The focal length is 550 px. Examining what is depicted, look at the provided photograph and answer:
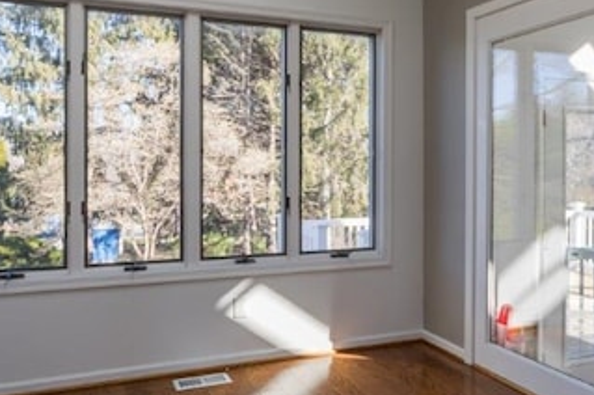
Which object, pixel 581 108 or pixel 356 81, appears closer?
pixel 581 108

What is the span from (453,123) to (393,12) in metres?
0.94

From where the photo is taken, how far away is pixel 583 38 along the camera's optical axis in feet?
9.53

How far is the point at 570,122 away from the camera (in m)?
3.10

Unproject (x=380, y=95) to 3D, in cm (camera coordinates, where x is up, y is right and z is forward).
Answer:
(75, 61, 402)

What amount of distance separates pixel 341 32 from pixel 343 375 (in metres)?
2.35

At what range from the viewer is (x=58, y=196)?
3.29 meters

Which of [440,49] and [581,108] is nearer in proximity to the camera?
[581,108]

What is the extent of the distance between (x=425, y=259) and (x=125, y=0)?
8.97ft

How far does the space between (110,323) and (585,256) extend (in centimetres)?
275

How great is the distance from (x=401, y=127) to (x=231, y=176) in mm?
1311

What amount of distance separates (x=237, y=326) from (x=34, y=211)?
1.44 m

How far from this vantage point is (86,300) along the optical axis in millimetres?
3296

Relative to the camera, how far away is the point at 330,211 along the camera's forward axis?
13.1 feet

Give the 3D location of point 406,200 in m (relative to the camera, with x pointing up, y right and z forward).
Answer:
(-0.02, 0.82, 4.11)

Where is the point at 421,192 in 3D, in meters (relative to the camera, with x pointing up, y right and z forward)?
(0.04, 0.94, 4.16)

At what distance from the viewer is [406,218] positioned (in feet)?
13.5

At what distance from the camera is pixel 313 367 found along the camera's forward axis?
3.63 metres

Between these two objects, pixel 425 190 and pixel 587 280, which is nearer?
pixel 587 280

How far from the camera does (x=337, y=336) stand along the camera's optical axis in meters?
3.95

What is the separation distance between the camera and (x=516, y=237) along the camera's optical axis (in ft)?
11.5
